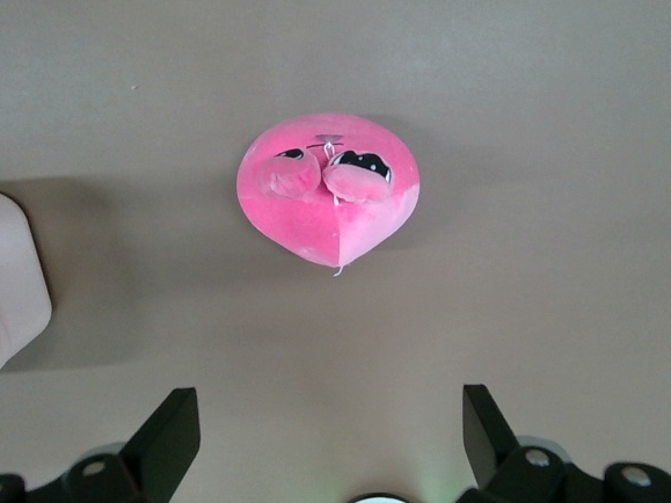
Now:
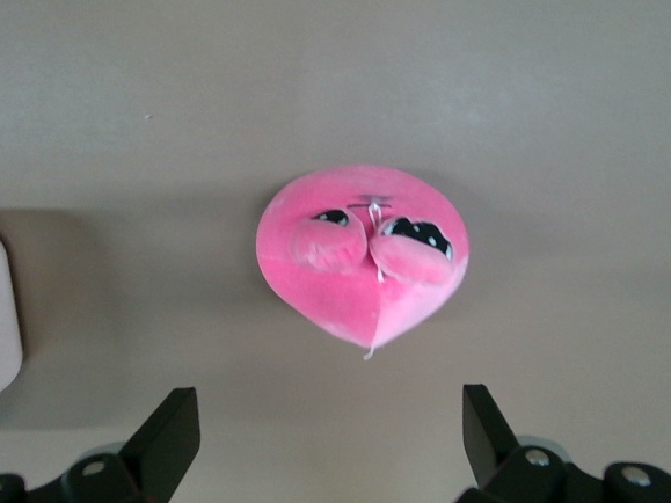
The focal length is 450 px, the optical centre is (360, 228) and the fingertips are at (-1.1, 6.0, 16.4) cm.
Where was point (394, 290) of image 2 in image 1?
[349, 212]
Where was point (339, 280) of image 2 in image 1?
[304, 208]
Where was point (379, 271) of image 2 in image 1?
[335, 197]
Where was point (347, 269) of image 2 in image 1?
[306, 196]
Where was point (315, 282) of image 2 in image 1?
[285, 211]
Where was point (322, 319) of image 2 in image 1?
[296, 245]
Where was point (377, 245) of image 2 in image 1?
[328, 173]
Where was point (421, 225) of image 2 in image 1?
[365, 155]
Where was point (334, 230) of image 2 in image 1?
[290, 162]
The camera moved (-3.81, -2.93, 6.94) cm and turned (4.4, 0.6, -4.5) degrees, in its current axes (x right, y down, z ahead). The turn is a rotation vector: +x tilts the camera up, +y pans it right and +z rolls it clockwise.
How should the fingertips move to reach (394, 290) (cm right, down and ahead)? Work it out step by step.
In image 1: (349, 212)
Lens distortion: small
Without the rotation = (349, 212) rotated by (-4.4, -0.6, 4.5) degrees = (344, 246)
Shift in x = 344 - 394 = -50 px
Pixels from centre = 344 - 360 = -16 px
Depth = (focal length · move right - pixels from centre · move ahead) / shift = (450 · (-3.81) - (-16) · 6.94) / (-50) = (-1714.5 - (-111.04)) / (-50) = -1603.46 / (-50) = 32.1 cm
Right of the camera = (x - centre x) · depth / focal length = (394 - 360) · 32.1 / 450 = 2.4 cm
Down from the camera = (y - centre y) · depth / focal length = (290 - 228) · 32.1 / 450 = 4.4 cm
From the fingertips = (right, down, depth) - fingertips = (2.4, 4.4, 32.1) - (-1.1, 6.0, 16.4) = (3.5, -1.6, 15.7) cm
If I closed now, would that point be between the fingertips? no
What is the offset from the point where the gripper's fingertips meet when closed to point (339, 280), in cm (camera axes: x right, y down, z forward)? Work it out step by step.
In image 1: (304, 208)
Lens distortion: small
Without the rotation = (304, 208) rotated by (-4.4, -0.6, 4.5) degrees = (300, 238)
Shift in y = 238 - 280 = -42 px
Pixels from centre = 238 - 228 = 10 px
Depth = (focal length · move down - pixels from centre · move ahead) / shift = (450 · (-2.93) - 10 · 6.94) / (-42) = (-1318.5 - 69.4) / (-42) = -1387.9 / (-42) = 33.0 cm
Right of the camera = (x - centre x) · depth / focal length = (339 - 360) · 33.0 / 450 = -1.5 cm
Down from the camera = (y - centre y) · depth / focal length = (280 - 228) · 33.0 / 450 = 3.8 cm
From the fingertips = (right, down, depth) - fingertips = (-1.5, 3.8, 33.0) - (-1.1, 6.0, 16.4) = (-0.4, -2.2, 16.6) cm
If I closed now, would that point be between the fingertips? no
